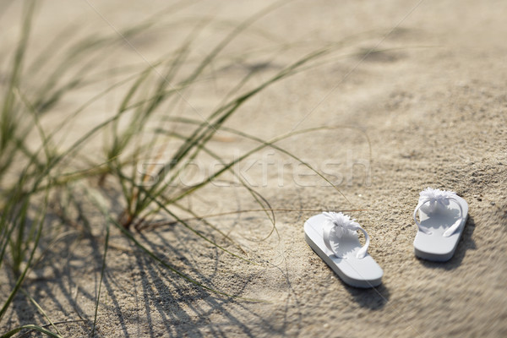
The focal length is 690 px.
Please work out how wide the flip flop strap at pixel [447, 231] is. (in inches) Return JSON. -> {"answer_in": 4.0}
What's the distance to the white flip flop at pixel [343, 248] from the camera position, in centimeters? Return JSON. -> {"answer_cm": 149.1}
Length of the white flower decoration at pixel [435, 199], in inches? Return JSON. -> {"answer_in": 3.2}
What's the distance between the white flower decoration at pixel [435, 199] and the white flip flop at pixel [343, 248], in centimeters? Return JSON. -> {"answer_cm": 22.5}
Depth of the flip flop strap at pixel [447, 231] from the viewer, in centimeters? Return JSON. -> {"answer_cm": 145.3}
